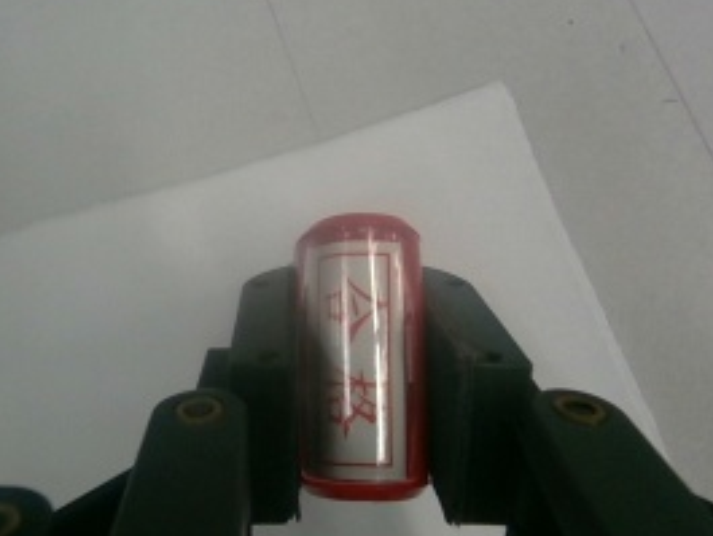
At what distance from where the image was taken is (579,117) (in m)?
0.15

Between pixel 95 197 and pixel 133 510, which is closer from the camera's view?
pixel 133 510

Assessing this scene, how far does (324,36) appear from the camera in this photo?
151 millimetres

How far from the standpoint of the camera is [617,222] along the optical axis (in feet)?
0.48

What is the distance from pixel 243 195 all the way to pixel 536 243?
6.9cm

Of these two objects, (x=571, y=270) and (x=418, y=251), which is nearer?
(x=418, y=251)

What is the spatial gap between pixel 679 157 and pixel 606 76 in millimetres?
27

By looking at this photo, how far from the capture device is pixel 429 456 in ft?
0.29

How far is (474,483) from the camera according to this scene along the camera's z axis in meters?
0.08

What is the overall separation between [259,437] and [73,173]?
0.299 ft

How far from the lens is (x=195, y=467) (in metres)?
0.06

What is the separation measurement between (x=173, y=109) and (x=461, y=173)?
0.234ft

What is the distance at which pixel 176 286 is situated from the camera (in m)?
0.13

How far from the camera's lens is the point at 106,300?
126mm

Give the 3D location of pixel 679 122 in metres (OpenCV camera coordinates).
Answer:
(0.080, -0.036, 0.155)

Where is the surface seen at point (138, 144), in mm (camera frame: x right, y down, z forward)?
(-53, -30, 137)

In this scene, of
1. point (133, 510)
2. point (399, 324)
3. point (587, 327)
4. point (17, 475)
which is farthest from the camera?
point (587, 327)

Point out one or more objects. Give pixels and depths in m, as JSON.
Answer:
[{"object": "red cylindrical stamp", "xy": [359, 359], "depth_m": 0.087}, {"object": "white paper sheet", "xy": [135, 297], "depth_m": 0.126}]
